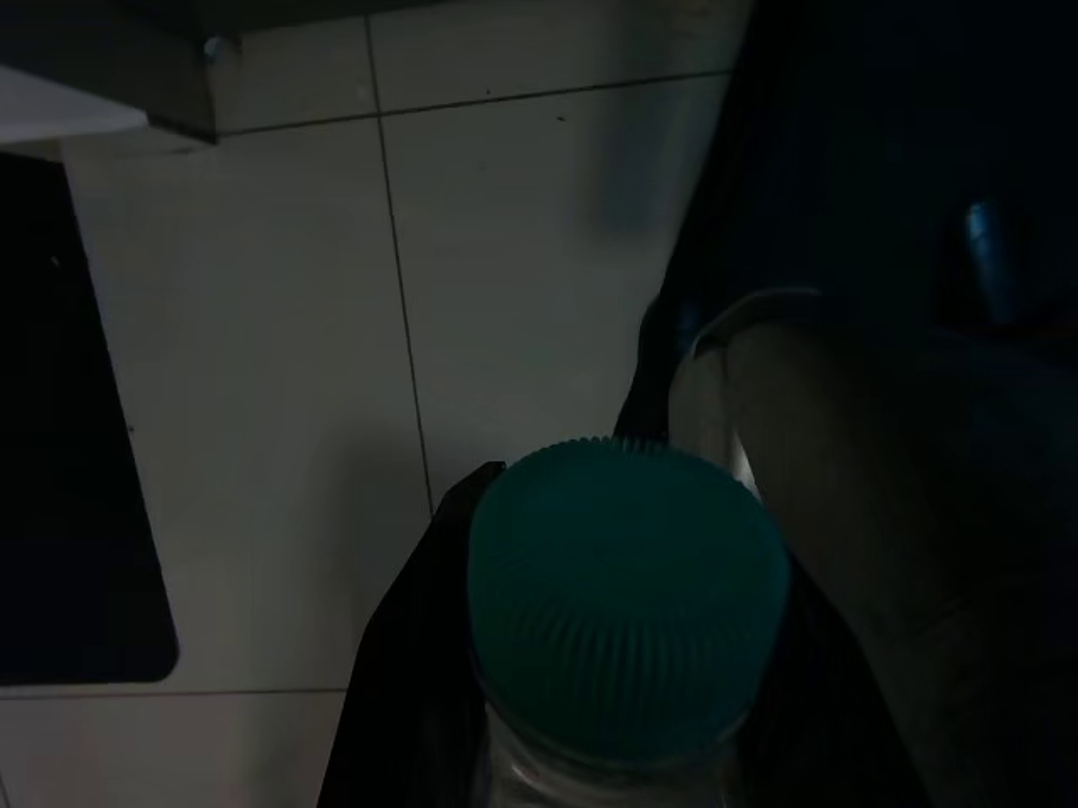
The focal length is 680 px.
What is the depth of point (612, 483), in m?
0.07
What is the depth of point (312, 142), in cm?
61.3
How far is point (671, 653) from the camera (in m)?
0.06
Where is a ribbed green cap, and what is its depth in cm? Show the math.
Location: (630, 573)
Edge pixels: (603, 760), (644, 445)
Apparent size = sqrt((644 - 603)^2 + (760 - 445)^2) = 318 px
Actual size: about 3.3 cm
Depth = focal length * actual size / apparent size = 680 * 3.3 / 318 = 7.1 cm
